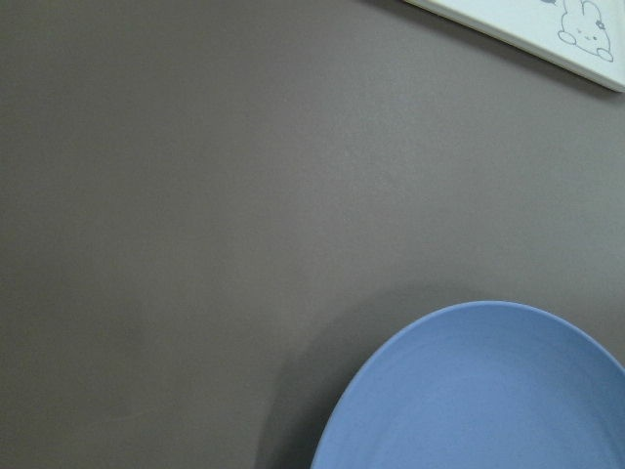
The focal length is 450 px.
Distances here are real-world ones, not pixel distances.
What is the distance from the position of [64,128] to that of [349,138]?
158 mm

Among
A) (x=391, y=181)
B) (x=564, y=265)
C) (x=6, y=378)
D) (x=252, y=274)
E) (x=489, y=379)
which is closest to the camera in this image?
(x=6, y=378)

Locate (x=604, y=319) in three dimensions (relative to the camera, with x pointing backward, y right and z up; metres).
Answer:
(-0.304, 0.196, -0.056)

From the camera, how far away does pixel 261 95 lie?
27.3 centimetres

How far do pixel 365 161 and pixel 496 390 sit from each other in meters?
0.15

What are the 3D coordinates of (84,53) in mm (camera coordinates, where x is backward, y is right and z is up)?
(-246, -124, 100)

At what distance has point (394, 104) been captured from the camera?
0.995 feet

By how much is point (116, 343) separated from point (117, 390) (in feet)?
0.07

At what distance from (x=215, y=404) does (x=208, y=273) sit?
0.06 metres

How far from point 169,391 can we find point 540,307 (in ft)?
0.75

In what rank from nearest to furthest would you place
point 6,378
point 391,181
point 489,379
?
point 6,378 → point 489,379 → point 391,181

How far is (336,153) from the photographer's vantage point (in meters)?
0.28

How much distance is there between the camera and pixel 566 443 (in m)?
0.26

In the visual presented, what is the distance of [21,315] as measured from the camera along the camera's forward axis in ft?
0.66

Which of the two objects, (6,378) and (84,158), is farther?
(84,158)

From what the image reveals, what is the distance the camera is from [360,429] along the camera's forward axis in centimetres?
21.8

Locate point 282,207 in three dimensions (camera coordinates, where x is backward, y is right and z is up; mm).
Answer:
(-255, -17, 17)

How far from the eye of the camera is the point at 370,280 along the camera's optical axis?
0.849 ft

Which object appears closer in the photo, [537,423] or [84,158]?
[84,158]

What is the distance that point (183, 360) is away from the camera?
215 mm

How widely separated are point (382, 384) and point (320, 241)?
0.271 ft

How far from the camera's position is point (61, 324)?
204 millimetres
